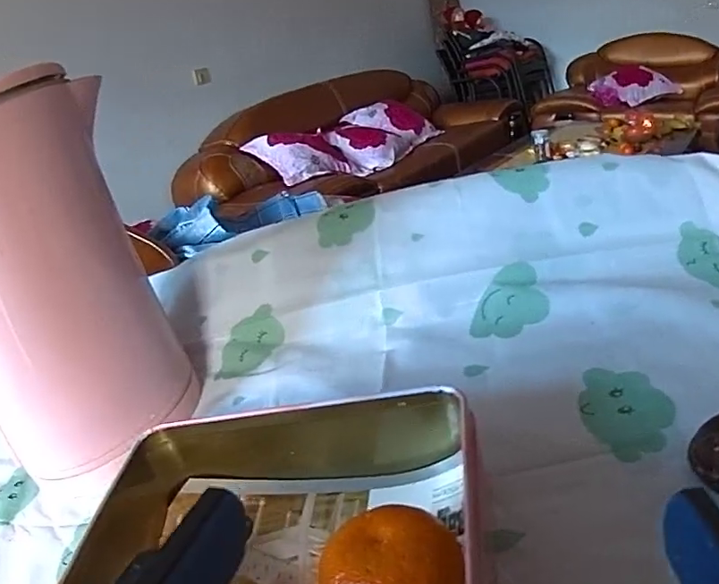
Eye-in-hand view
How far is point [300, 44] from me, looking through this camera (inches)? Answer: 126 inches.
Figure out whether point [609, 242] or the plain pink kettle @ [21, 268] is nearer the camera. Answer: The plain pink kettle @ [21, 268].
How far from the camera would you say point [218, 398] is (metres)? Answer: 0.33 metres.
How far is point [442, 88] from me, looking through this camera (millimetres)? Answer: 4227 millimetres.
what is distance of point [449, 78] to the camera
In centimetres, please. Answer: 408 centimetres.
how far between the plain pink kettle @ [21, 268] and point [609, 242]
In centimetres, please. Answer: 36 centimetres.
